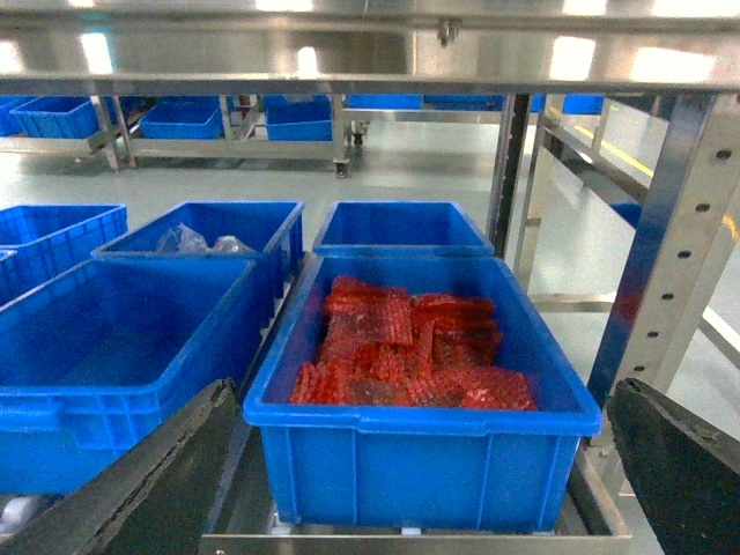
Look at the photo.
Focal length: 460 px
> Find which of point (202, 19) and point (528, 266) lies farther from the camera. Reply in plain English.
Of the two, point (202, 19) and point (528, 266), the farther is point (528, 266).
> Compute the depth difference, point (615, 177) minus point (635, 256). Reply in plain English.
The front-to-back separation from point (635, 256) back to point (615, 177) is 159 mm.
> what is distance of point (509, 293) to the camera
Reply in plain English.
The range from the camera to point (509, 293) is 753 mm.
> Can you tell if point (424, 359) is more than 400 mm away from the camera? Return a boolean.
True
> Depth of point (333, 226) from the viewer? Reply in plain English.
Seen from the camera, point (333, 226) lies at a depth of 1117 mm.
